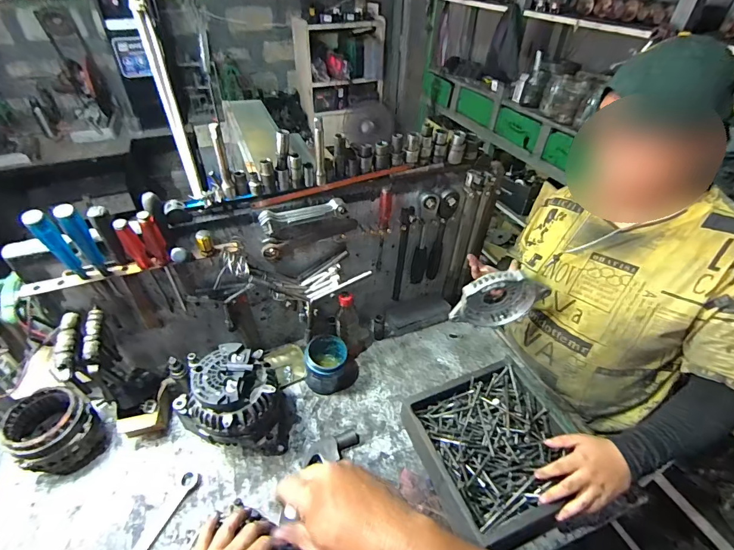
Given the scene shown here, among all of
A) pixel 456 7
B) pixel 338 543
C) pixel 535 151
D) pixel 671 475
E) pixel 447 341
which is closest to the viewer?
pixel 338 543

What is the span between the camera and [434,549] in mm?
335

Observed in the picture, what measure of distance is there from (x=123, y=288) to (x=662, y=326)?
0.94 meters

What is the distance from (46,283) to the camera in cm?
59.6

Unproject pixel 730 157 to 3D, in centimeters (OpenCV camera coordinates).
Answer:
(112.7, -36.5, 122.4)

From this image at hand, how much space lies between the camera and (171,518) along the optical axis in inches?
25.79

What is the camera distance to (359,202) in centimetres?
76.3

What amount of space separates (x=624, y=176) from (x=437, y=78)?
172.2 centimetres

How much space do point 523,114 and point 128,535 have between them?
5.864ft

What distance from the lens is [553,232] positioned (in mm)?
860

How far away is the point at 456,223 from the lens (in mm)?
888

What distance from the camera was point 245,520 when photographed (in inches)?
20.74

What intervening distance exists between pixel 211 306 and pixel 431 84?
1.92m

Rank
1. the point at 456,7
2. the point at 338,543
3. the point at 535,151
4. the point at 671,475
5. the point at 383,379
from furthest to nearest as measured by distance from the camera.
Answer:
the point at 456,7
the point at 535,151
the point at 671,475
the point at 383,379
the point at 338,543

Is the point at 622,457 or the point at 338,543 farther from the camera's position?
the point at 622,457

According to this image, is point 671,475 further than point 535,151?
No

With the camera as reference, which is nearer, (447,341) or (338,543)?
(338,543)

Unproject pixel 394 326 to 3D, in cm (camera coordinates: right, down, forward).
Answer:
(7.0, 13.4, 99.2)

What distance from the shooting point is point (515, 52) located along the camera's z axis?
1555 mm

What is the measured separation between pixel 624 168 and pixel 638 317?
26.0 centimetres

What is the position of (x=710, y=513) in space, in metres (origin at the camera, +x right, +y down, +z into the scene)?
(0.956, 0.665, 1.088)

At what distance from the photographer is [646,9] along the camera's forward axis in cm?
120.2

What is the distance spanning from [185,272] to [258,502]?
0.43 meters
